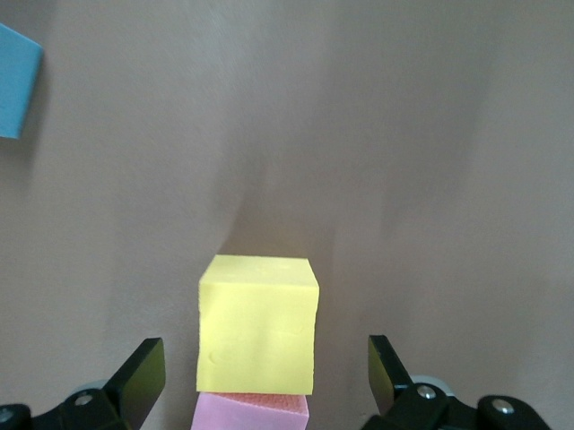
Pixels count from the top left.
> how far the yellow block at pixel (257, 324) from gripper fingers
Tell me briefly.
Looks like 15mm.
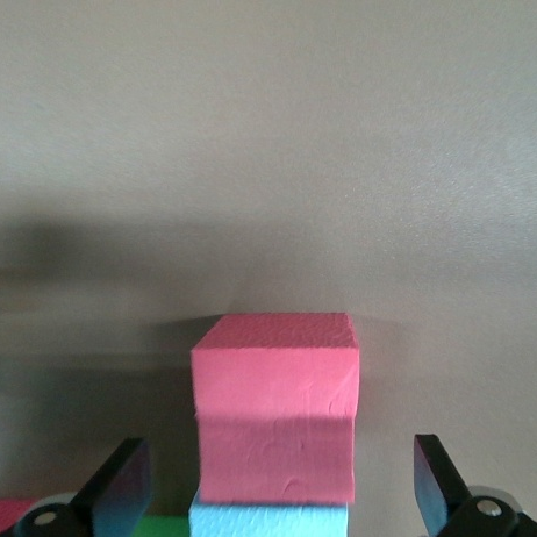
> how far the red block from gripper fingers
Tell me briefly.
Looks like 22mm.
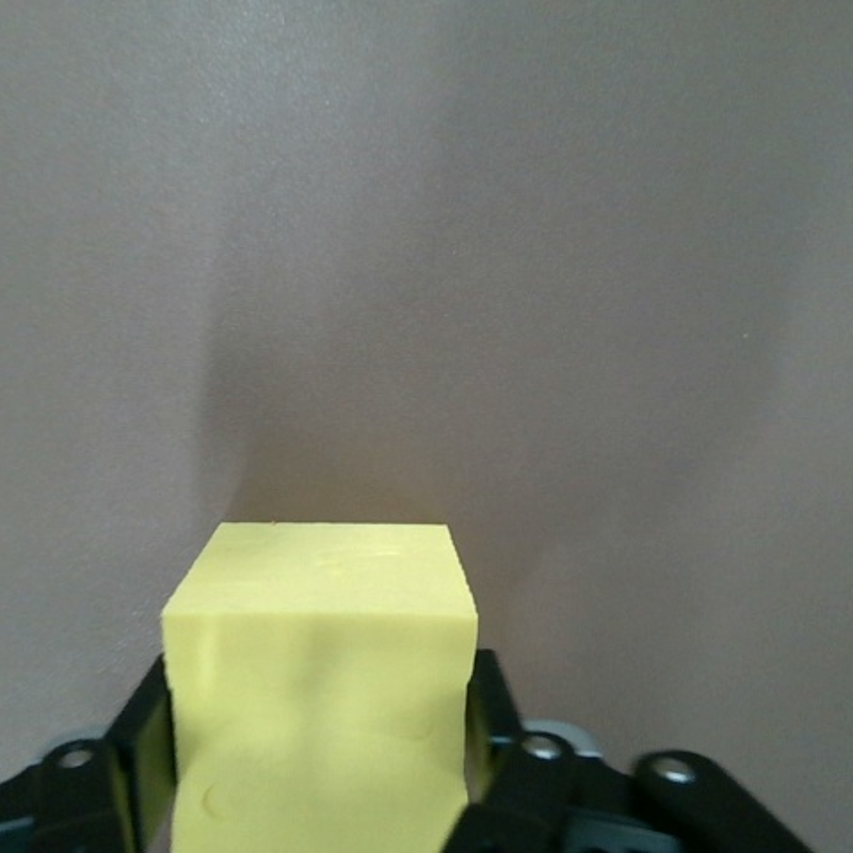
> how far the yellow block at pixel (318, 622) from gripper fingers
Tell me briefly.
Looks like 42mm.
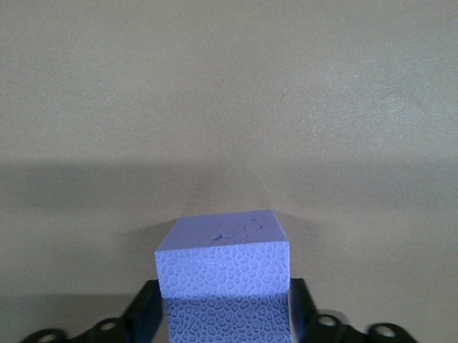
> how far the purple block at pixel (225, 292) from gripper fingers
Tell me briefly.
Looks like 32mm.
